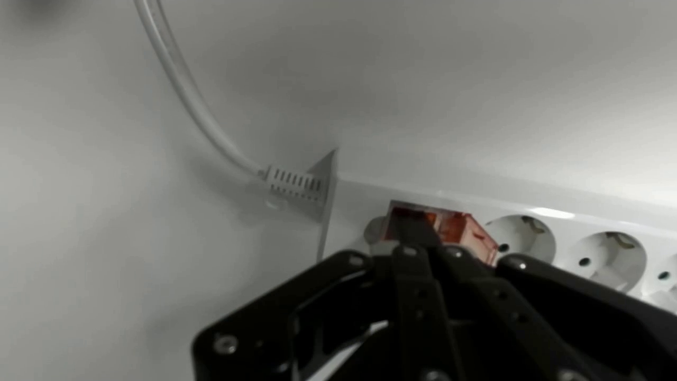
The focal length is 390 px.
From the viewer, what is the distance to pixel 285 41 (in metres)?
0.18

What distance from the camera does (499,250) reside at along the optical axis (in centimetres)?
19.6

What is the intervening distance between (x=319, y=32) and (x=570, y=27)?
0.11 m

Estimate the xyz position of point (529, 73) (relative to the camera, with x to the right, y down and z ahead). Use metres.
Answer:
(0.088, -0.055, 0.180)

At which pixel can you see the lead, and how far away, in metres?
[198,108], 0.187 metres

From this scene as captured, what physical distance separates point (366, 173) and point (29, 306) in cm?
22.7

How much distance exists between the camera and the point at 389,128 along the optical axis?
192 millimetres

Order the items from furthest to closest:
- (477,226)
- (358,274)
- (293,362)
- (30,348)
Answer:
(30,348) → (477,226) → (358,274) → (293,362)

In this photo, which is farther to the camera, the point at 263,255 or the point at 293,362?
the point at 263,255

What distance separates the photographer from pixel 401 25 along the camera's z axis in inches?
6.81

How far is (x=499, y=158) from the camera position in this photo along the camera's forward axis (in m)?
0.20

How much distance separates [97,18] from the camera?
173 millimetres

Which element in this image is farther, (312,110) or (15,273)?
(15,273)

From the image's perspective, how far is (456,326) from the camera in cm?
9.5

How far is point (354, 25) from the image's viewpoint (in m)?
0.17

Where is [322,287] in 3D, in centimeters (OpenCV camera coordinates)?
(-0.5, 2.6, 10.6)

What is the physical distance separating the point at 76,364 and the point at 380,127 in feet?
0.83
